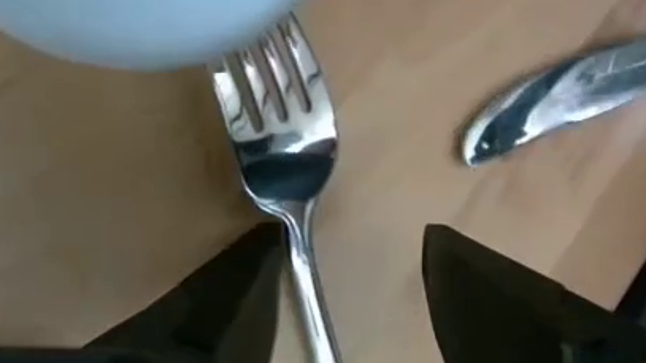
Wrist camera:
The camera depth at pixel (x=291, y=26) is 95 mm.
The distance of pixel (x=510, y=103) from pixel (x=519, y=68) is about 10 mm.
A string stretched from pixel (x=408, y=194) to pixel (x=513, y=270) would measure 42 mm.
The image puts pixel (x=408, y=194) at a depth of 123 mm.
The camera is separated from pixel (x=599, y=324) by 66 mm.
